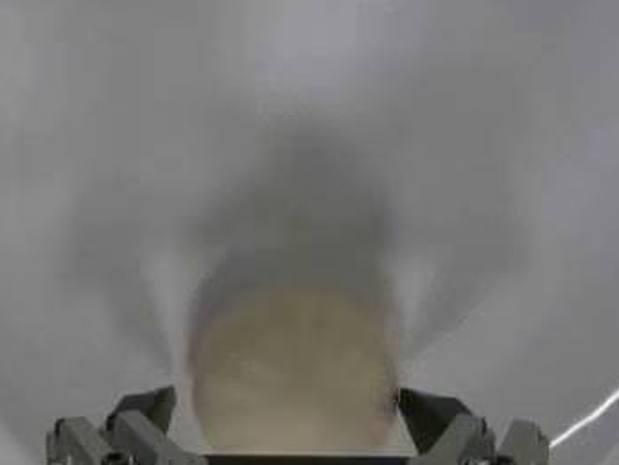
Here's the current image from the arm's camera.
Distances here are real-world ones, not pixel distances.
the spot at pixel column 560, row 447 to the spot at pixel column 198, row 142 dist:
210 millimeters
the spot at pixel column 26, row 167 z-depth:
232 millimeters
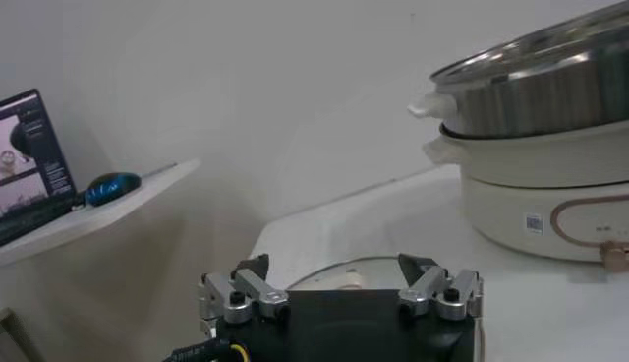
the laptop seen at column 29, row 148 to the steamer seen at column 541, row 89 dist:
907 millimeters
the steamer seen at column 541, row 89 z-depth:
274 millimeters
